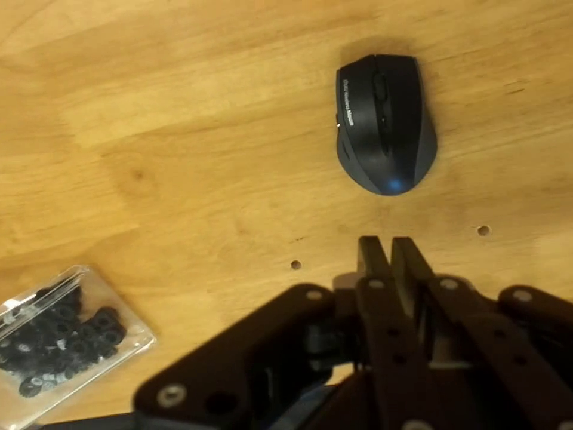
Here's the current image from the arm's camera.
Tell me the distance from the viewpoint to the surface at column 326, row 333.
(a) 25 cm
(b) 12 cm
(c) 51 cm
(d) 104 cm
b
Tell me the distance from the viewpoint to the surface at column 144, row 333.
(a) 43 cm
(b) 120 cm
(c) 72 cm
a
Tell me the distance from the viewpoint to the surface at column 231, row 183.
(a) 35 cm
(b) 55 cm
a
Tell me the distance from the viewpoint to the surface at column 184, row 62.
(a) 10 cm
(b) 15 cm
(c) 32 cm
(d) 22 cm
c
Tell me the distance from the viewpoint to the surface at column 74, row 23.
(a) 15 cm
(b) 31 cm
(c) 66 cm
b
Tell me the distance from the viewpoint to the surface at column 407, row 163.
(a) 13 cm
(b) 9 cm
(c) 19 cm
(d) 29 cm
d
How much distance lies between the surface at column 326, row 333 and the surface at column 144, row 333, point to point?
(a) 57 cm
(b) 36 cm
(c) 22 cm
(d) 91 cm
b
